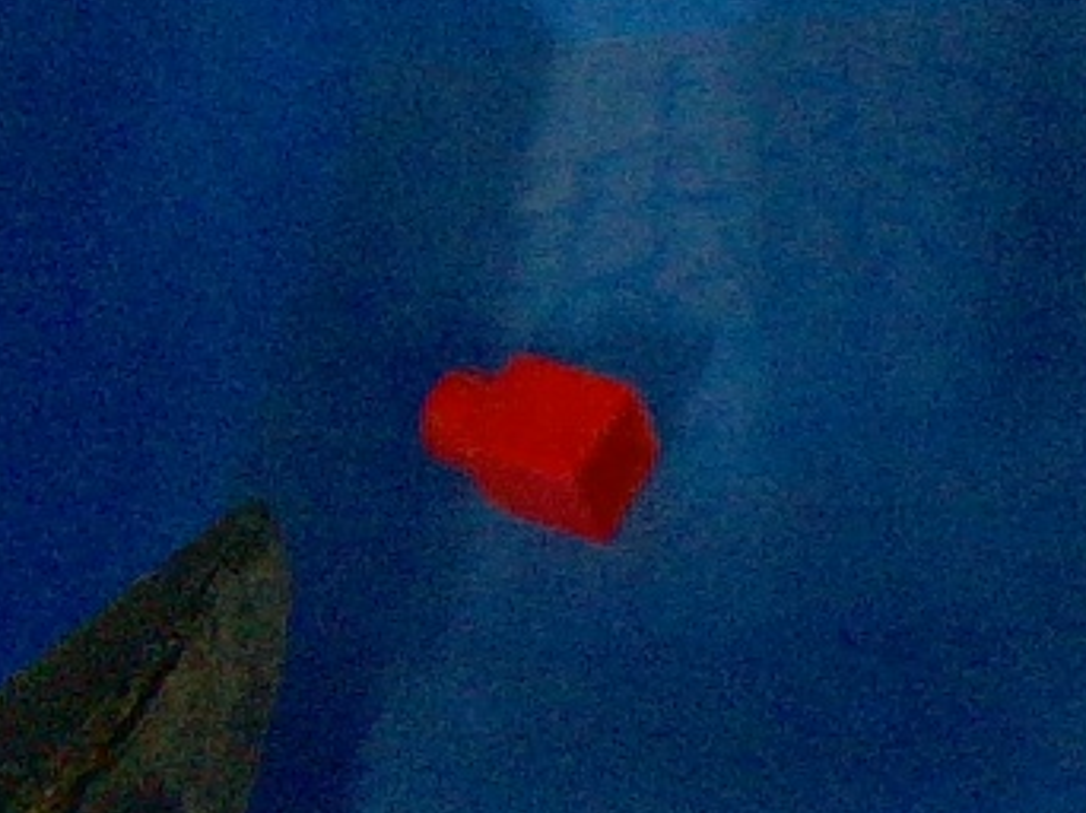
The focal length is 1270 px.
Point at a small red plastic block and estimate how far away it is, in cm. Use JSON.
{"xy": [544, 446], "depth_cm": 31.9}
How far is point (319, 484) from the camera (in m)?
0.359
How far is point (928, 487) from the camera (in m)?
0.336
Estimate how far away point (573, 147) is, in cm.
45.0
